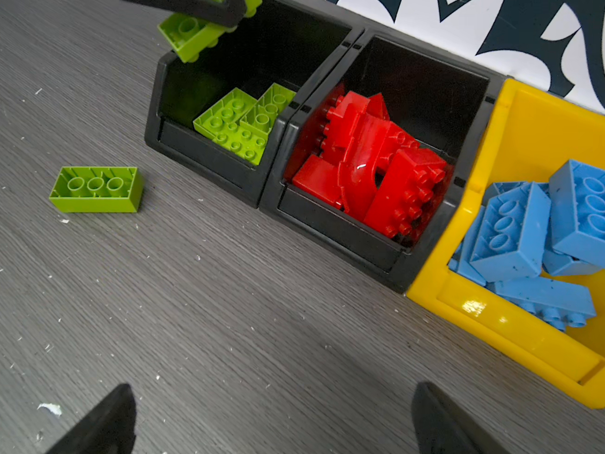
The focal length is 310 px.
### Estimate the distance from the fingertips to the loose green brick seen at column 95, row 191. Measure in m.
About 0.238 m from the loose green brick seen at column 95, row 191.

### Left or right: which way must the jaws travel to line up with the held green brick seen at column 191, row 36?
Left, I think.

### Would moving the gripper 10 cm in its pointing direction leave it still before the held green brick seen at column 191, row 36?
Yes.

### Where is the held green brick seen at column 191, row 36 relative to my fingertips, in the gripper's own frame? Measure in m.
In the gripper's frame, the offset from the fingertips to the held green brick seen at column 191, row 36 is 0.064 m to the left, 0.097 m up and 0.177 m forward.

